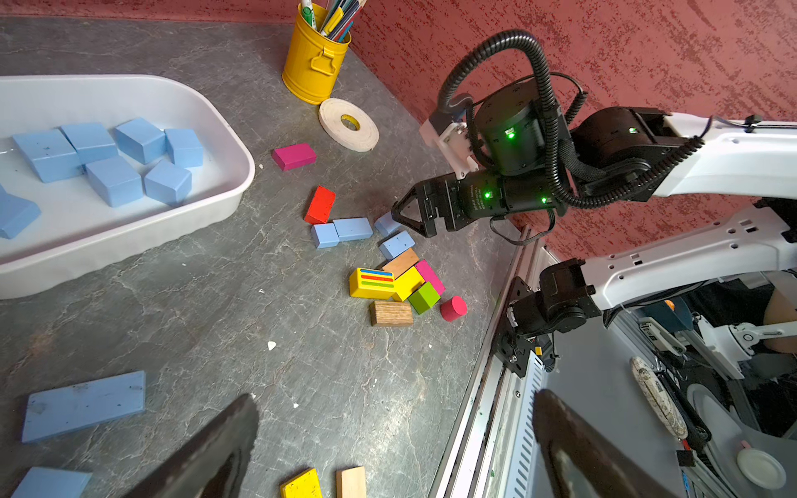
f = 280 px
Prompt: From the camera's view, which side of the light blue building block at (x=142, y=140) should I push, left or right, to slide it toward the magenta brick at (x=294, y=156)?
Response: left

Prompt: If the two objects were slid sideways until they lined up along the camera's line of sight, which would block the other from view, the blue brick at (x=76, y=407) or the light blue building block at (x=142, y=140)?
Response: the blue brick

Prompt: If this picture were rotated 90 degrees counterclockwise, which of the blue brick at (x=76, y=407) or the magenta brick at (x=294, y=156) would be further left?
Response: the magenta brick

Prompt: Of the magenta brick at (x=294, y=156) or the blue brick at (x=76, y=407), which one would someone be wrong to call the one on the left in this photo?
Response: the magenta brick

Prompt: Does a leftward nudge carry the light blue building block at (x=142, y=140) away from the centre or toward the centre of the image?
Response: away from the centre

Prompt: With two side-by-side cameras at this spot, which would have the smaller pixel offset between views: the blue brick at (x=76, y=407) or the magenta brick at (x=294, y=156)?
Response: the magenta brick

